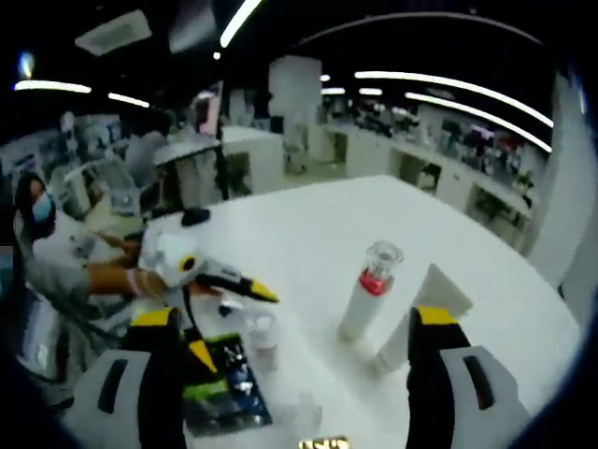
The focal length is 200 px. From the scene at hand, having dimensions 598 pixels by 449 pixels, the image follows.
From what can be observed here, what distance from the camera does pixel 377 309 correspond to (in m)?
0.223

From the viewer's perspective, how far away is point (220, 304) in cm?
31.7

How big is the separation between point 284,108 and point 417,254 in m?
4.526

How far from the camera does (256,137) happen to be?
6.273 feet

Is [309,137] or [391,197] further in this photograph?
[309,137]

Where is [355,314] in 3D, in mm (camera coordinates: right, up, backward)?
(79, -120, -235)

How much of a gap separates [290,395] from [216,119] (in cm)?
81.4

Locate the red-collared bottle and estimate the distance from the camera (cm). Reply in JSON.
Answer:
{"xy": [367, 292], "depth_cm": 21.0}

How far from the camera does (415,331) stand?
2.98 inches

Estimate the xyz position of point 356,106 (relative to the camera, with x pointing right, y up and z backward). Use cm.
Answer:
(152.2, 295.4, -418.1)

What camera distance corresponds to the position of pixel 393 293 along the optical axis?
13.65 inches

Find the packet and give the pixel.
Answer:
(222, 393)

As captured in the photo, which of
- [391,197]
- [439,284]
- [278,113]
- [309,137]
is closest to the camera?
[439,284]

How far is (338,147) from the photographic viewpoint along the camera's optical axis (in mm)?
3484

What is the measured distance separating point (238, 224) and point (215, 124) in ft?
1.360

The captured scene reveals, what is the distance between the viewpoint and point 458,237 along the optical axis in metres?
0.517

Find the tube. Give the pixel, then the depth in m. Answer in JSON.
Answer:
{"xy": [396, 350], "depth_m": 0.180}

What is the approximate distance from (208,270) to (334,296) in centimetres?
22.3

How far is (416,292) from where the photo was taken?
343 millimetres

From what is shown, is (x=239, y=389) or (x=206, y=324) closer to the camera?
(x=239, y=389)
